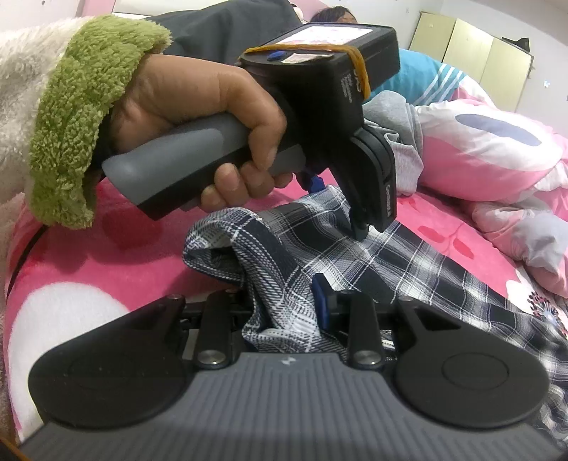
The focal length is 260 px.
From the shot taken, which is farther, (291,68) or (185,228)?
(185,228)

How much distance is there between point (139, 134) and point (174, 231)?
3.28 inches

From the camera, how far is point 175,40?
311 millimetres

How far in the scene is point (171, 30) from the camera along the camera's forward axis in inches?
13.20

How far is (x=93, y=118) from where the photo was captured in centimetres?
8.7

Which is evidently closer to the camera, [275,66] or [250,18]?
[275,66]

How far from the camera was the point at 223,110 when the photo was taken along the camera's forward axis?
12.5 cm

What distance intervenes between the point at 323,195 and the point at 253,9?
367 millimetres

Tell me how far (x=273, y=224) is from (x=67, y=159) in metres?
0.14

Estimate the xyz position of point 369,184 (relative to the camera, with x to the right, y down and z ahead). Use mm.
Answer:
(51, -22, 163)

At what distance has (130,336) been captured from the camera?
57mm

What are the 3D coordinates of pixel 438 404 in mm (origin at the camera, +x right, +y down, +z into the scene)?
(30, 37, 37)

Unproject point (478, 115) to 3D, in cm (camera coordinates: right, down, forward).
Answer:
(37.4, -20.5, 39.3)

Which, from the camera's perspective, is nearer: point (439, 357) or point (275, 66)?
point (439, 357)

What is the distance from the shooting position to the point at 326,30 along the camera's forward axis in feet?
0.47

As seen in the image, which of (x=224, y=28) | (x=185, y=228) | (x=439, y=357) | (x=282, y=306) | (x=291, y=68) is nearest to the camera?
(x=439, y=357)

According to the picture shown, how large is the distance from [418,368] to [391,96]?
52.9cm

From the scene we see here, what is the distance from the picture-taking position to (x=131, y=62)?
86 millimetres

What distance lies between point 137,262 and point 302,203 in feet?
0.47

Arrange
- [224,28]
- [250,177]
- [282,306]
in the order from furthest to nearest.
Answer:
[224,28], [250,177], [282,306]

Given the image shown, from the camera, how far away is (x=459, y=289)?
0.677 feet

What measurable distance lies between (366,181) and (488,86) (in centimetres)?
215.7

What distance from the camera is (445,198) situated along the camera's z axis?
21.24 inches
